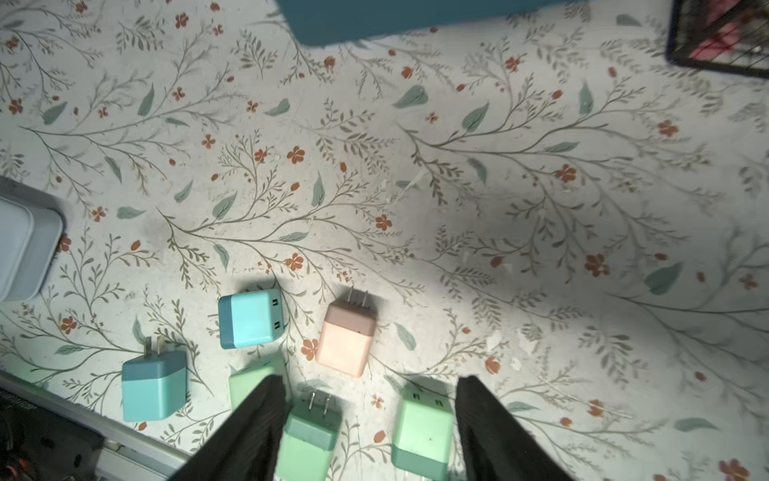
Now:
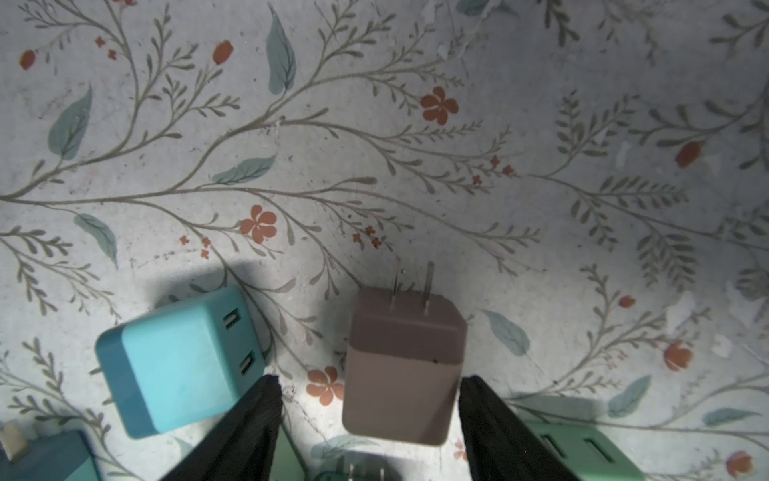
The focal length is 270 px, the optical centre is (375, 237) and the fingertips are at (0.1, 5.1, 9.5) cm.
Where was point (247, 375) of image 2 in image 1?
[276, 330]
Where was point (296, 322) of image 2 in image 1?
[303, 312]
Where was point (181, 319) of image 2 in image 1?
[256, 295]
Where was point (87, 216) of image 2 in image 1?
[219, 245]
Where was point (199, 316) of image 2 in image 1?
[264, 296]
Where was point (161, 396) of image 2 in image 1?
[240, 329]
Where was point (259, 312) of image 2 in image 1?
[286, 304]
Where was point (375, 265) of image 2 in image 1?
[345, 290]
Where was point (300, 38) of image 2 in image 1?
[328, 186]
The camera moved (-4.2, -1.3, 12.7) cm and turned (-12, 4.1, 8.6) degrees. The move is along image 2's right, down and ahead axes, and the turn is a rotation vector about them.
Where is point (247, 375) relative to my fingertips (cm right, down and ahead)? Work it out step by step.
Same point in image 1: (276, 330)
Lens distortion: small
With the camera's turn undone = (276, 330) rotated by (12, -4.1, -8.6) degrees = (270, 287)
Parallax in y = 287 - 375 = -88 px
Pixels from centre = 287 - 237 = 50 px
Depth = (focal length * move down - pixels from centre * move ahead) / parallax = (270 * (-1.3) - 50 * 12.7) / (-88) = (-351 - 635) / (-88) = -986 / (-88) = 11.2 cm
Right of the camera ≈ -5.3 cm
Down from the camera ≈ 5.3 cm
From the fingertips = (right, down, depth) - fingertips = (-5.3, 5.3, 11.2) - (0.1, 5.1, 9.5) = (-5.4, 0.2, 1.7) cm
Between the fingers? no
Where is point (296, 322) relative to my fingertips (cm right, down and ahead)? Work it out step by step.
Same point in image 1: (303, 312)
Lens distortion: small
With the camera's turn undone = (303, 312) rotated by (12, -4.1, -8.6) degrees = (293, 266)
Parallax in y = 266 - 322 = -56 px
Pixels from centre = 266 - 237 = 29 px
Depth = (focal length * move down - pixels from centre * move ahead) / parallax = (270 * (-1.3) - 29 * 12.7) / (-56) = (-351 - 368.3) / (-56) = -719.3 / (-56) = 12.8 cm
Right of the camera ≈ -3.7 cm
Down from the camera ≈ 3.7 cm
From the fingertips = (right, down, depth) - fingertips = (-3.7, 3.7, 12.8) - (0.1, 5.1, 9.5) = (-3.8, -1.4, 3.3) cm
Between the fingers? no
